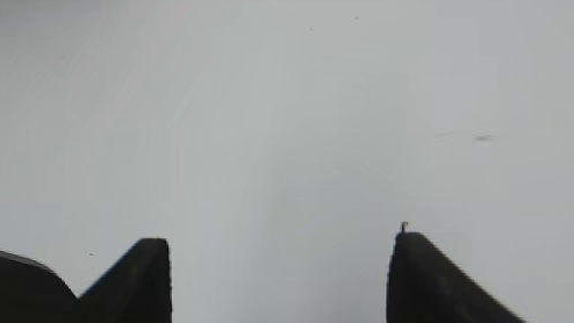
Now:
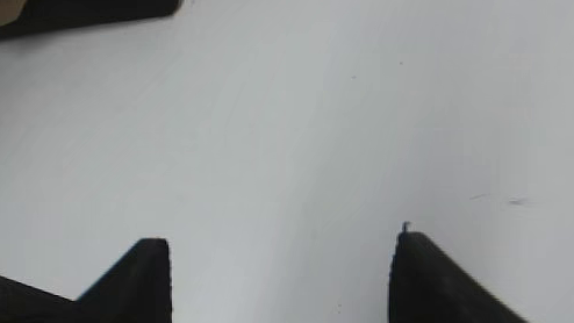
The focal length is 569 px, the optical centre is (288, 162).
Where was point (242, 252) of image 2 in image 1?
[198, 195]
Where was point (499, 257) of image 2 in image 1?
[471, 191]
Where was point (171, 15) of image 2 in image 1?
out of view
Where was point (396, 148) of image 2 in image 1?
[357, 92]
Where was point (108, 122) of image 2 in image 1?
[47, 70]
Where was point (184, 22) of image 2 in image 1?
out of view
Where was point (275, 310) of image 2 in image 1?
[238, 253]
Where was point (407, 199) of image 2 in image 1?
[372, 139]
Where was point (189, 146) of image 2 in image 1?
[138, 93]
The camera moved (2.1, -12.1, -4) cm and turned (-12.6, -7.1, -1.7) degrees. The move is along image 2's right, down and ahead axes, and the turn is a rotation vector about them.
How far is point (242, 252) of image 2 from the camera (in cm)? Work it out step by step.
Match in image 1: (198, 195)
Lens distortion: small
Without the rotation = (198, 195) rotated by (12.6, 7.1, 1.7) degrees = (270, 68)
Shift in y = 68 − 252 = -184 px
Pixels from centre = 68 − 162 = -94 px
Depth = (focal length × move down − pixels from centre × move ahead) ÷ shift = (569 × (-12.1) − (-94) × (-4)) ÷ (-184) = (-6884.9 − 376) ÷ (-184) = -7260.9 ÷ (-184) = 39.5 cm
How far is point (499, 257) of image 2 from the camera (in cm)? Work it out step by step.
Match in image 1: (471, 191)
Lens distortion: small
Without the rotation = (471, 191) rotated by (12.6, 7.1, 1.7) degrees = (556, 70)
Shift in y = 70 − 257 = -187 px
Pixels from centre = 70 − 162 = -92 px
Depth = (focal length × move down − pixels from centre × move ahead) ÷ shift = (569 × (-12.1) − (-92) × (-4)) ÷ (-187) = (-6884.9 − 368) ÷ (-187) = -7252.9 ÷ (-187) = 38.8 cm
